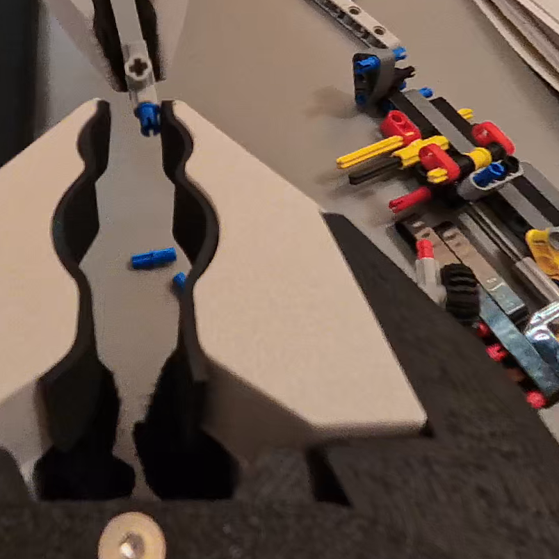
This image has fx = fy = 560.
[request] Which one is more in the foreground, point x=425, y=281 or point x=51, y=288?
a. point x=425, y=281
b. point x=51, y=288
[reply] b
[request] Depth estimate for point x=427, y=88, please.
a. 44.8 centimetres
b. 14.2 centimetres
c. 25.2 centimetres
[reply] c
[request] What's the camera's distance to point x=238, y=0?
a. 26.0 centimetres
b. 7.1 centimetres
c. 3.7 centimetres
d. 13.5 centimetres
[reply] a
